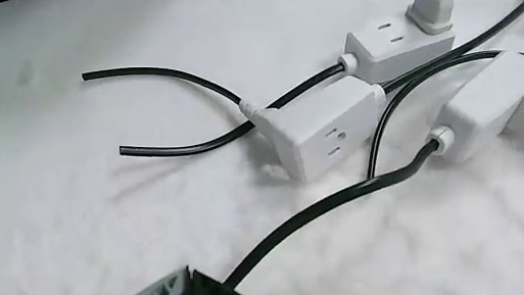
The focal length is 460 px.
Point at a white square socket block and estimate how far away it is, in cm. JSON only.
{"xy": [391, 45], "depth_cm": 22.6}
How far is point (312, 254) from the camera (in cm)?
19.9
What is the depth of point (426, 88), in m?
0.234
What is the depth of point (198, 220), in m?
0.223
